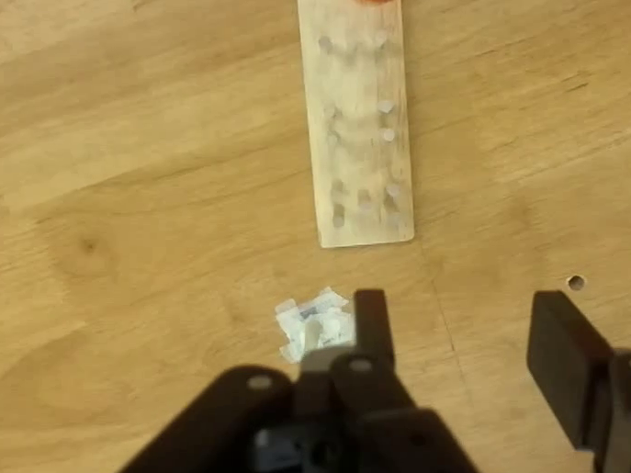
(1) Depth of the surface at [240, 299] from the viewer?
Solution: 401 mm.
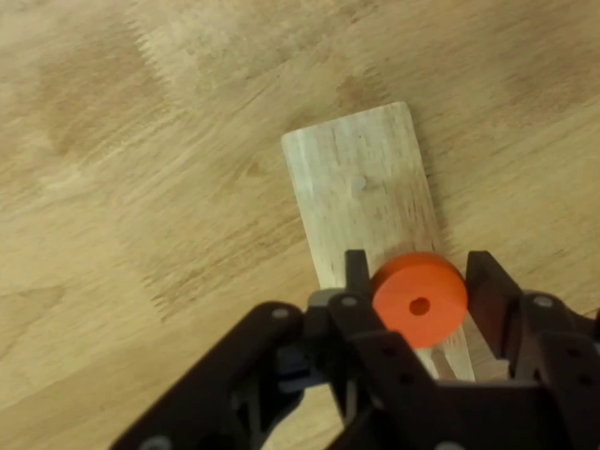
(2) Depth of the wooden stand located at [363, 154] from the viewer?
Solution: 173 mm.
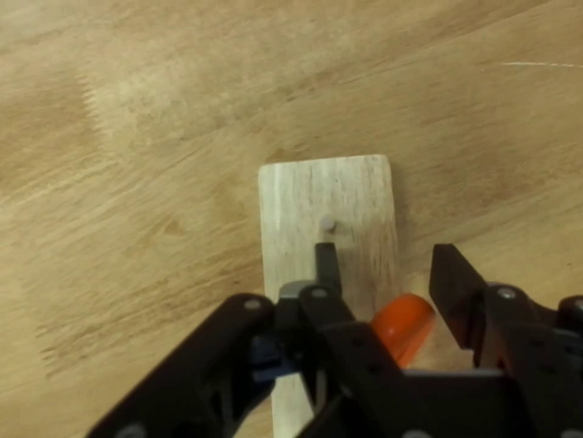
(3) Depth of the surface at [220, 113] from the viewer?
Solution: 200 mm.
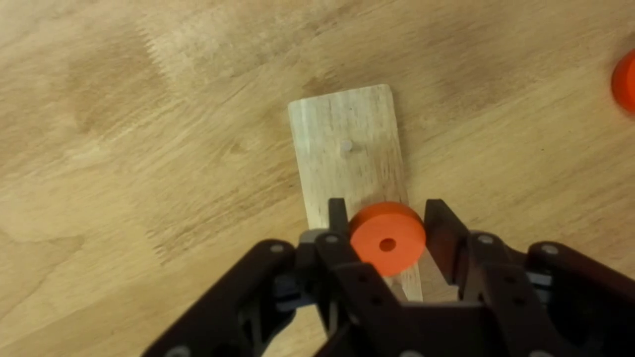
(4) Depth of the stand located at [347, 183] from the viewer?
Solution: 185 mm.
